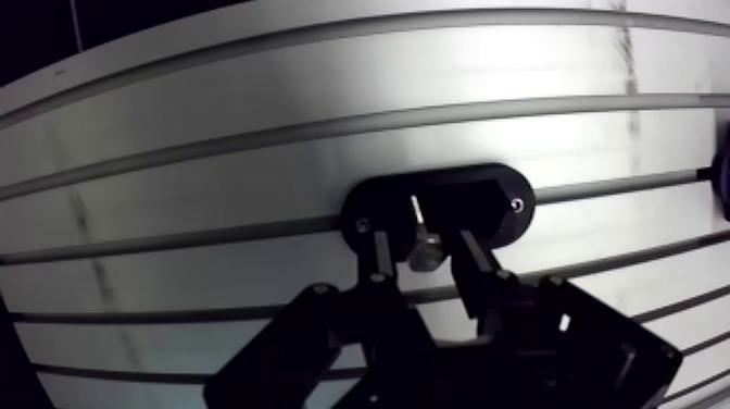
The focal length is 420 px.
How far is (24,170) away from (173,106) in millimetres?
130

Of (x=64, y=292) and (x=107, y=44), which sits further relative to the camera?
(x=64, y=292)

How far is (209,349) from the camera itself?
0.813ft

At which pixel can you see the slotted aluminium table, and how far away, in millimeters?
(325,86), 204 millimeters

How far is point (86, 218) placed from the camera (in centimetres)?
22.7

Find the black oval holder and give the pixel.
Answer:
[485,201]

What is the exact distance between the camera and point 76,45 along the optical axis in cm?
19.9

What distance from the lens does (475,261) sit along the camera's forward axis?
0.150m

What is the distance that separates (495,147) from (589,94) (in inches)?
2.58

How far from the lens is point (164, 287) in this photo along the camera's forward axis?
237 mm

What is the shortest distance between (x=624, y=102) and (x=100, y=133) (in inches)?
12.25

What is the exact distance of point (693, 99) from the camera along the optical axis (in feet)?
0.655

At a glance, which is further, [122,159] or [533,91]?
[122,159]

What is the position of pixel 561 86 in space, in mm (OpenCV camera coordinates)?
(115, -66, 198)

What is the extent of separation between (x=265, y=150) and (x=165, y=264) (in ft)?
0.311

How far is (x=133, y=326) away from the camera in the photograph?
0.246 meters

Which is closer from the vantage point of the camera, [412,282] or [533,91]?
[533,91]

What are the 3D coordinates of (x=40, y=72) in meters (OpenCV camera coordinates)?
(-0.198, -0.088, 0.203)

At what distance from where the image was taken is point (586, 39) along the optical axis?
0.191 m
